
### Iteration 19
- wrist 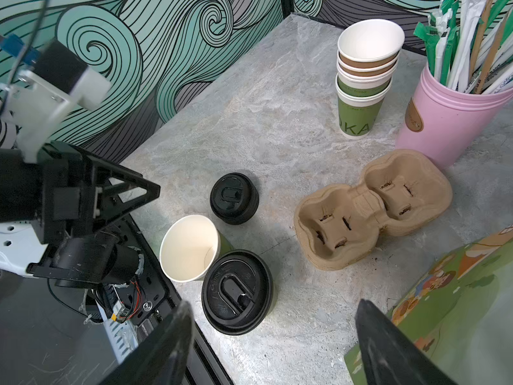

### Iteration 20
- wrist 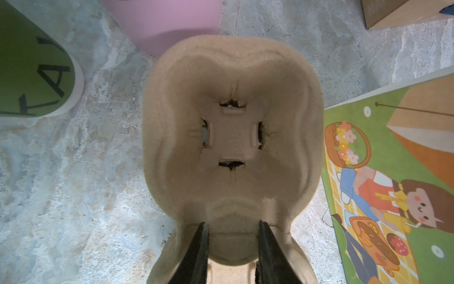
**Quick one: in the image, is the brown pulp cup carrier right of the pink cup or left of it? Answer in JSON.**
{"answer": "right"}

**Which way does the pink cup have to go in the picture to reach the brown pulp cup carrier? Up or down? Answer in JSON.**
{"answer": "down"}

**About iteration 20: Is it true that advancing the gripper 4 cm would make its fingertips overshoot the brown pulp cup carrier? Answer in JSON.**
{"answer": false}

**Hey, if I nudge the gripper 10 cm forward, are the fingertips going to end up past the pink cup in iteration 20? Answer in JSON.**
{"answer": true}

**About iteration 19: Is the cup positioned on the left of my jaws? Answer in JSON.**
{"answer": true}

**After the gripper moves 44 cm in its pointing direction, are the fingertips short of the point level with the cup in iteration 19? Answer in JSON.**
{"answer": false}

